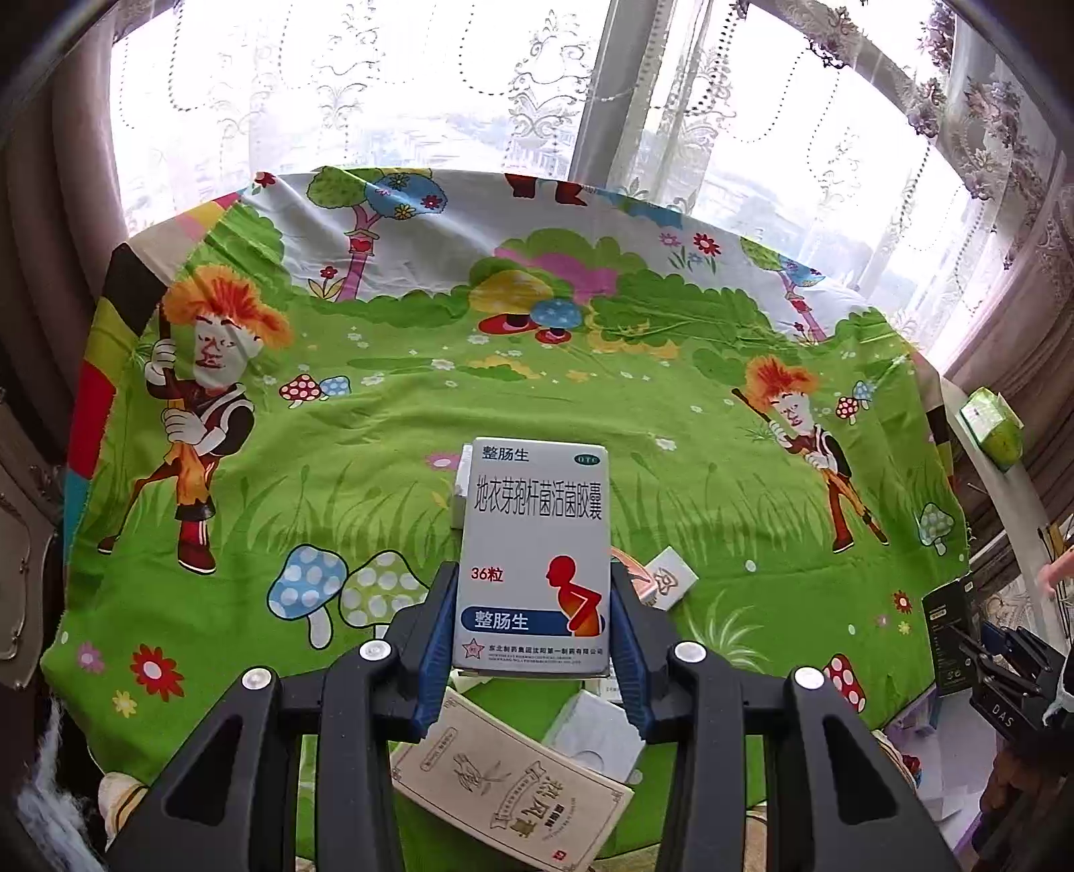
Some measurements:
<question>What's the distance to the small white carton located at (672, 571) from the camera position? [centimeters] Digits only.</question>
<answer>24.6</answer>
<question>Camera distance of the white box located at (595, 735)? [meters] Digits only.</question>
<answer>0.154</answer>
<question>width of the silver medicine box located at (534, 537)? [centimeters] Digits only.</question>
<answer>3.9</answer>
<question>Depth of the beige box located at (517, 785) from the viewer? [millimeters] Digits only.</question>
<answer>130</answer>
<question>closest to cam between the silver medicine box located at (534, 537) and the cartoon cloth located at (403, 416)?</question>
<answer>silver medicine box</answer>
